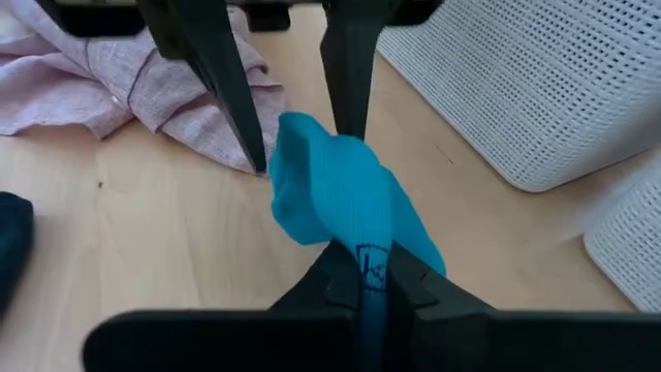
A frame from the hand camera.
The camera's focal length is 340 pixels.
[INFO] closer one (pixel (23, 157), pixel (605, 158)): pixel (23, 157)
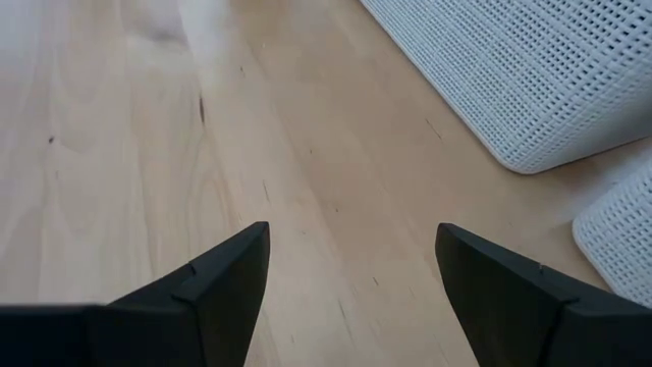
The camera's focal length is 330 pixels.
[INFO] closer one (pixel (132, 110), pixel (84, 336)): pixel (84, 336)
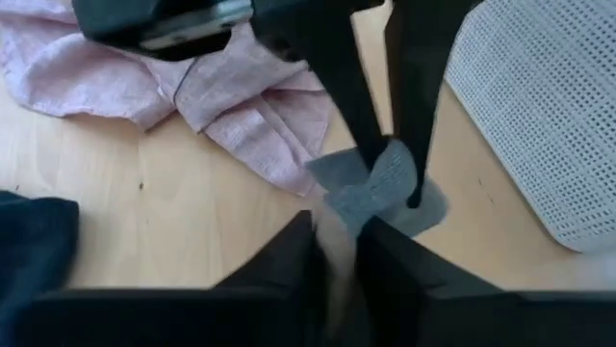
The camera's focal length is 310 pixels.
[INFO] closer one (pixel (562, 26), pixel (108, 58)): pixel (562, 26)
